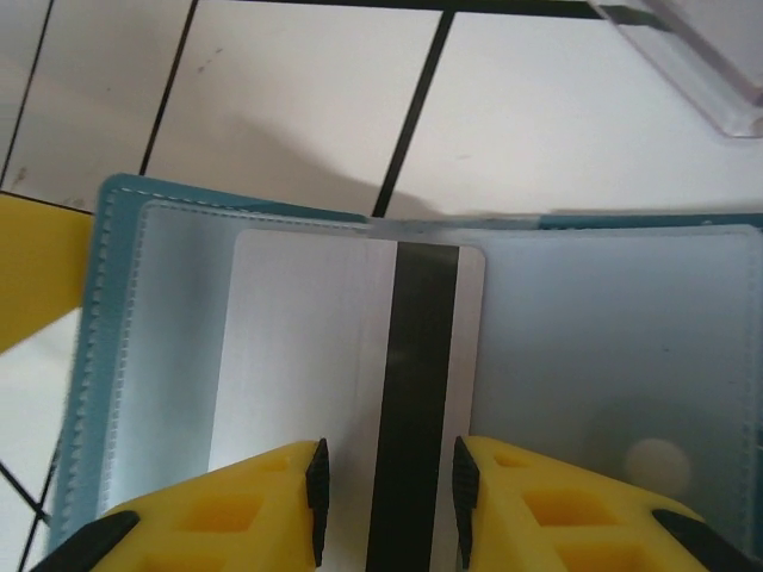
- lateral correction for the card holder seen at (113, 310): Left
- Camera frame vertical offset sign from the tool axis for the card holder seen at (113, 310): Up
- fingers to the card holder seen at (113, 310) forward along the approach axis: 20 mm
